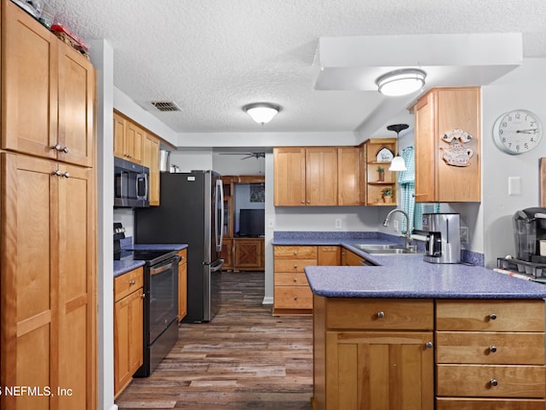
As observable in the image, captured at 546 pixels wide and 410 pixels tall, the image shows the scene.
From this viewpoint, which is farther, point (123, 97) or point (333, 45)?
point (123, 97)

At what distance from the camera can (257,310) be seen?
14.5 ft

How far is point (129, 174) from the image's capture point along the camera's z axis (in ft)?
9.95

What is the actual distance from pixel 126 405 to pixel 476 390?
2.11 meters

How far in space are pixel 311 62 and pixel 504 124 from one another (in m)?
1.36

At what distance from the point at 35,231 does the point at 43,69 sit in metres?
0.71

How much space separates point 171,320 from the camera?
3210 mm

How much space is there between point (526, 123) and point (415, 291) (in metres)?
1.53

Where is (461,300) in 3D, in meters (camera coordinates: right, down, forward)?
(0.92, 0.46, 1.67)

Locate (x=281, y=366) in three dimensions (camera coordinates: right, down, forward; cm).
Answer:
(7, 133, 282)

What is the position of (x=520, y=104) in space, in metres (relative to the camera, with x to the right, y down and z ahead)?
(1.68, -0.68, 2.32)

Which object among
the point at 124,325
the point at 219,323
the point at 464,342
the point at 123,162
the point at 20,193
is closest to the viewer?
the point at 20,193

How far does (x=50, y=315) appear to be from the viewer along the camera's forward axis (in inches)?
60.5

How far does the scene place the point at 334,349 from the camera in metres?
1.67

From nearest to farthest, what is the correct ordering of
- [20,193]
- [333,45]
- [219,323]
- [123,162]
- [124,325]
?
[20,193]
[333,45]
[124,325]
[123,162]
[219,323]

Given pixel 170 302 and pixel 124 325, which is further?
pixel 170 302

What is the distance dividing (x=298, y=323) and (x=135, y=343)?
6.36 feet

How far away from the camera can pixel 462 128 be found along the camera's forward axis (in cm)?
235

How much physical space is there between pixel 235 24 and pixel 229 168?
5887mm

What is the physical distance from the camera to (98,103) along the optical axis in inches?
80.0

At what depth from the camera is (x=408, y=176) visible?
13.1ft

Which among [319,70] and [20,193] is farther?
[319,70]

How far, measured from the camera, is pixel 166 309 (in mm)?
3081
